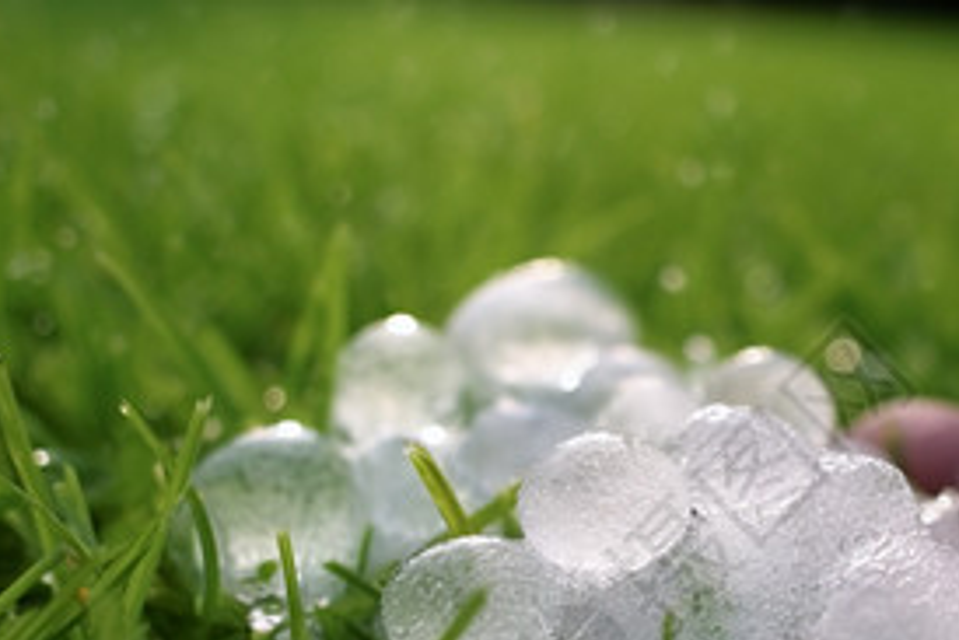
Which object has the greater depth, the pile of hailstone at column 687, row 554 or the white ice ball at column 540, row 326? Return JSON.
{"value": "white ice ball"}

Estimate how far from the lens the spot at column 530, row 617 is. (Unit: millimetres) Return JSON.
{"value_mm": 358}

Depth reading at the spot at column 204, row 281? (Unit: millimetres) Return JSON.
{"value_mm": 608}

